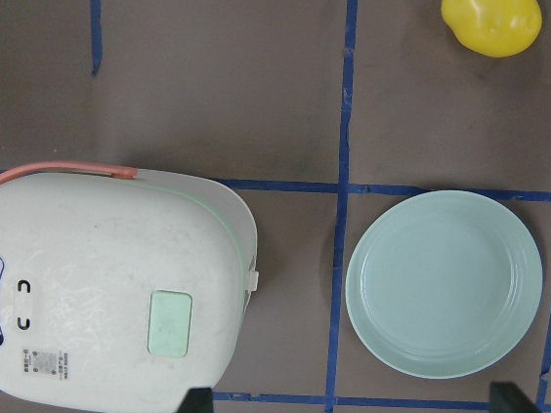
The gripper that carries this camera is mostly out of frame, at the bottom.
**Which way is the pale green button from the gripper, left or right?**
left

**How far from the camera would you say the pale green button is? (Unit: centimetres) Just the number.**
29.7

